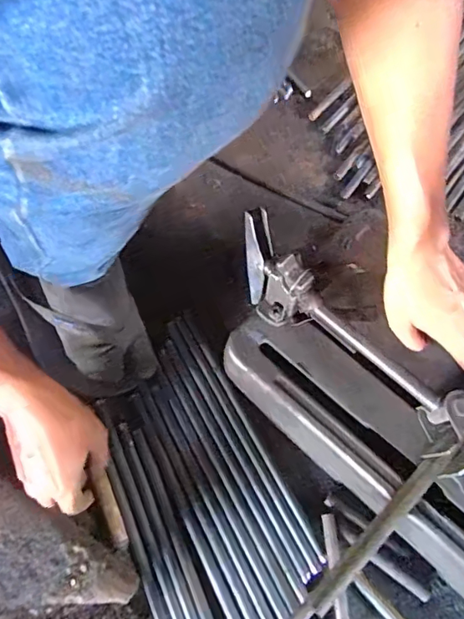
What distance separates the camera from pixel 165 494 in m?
0.514

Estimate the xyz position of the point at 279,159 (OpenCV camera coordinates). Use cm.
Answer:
(6.8, -21.4, 69.9)

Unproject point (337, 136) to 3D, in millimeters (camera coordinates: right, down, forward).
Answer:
(154, -252, 712)

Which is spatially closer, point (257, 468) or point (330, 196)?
point (257, 468)

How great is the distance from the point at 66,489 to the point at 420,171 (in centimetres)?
40.3

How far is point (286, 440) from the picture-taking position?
53.9 cm

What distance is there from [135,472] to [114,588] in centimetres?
11.1

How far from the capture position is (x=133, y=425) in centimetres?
53.7

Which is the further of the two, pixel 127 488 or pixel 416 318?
pixel 127 488

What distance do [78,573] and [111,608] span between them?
58mm

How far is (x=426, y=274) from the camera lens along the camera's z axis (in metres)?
0.427

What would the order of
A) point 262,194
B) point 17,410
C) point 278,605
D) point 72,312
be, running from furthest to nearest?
point 262,194 → point 72,312 → point 278,605 → point 17,410

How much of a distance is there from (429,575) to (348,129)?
572 mm

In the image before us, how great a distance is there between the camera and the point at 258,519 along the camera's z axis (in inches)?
19.90

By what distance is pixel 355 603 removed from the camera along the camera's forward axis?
47.8cm

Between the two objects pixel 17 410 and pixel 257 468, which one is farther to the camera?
pixel 257 468

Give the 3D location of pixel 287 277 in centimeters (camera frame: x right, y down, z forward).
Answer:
(5.5, -3.1, 48.1)

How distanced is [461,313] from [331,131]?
0.388m

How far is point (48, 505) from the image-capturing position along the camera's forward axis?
1.490 feet

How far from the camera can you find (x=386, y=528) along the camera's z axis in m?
0.433

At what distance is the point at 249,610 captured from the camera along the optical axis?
47.3 cm

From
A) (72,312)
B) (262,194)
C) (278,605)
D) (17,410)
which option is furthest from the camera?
(262,194)
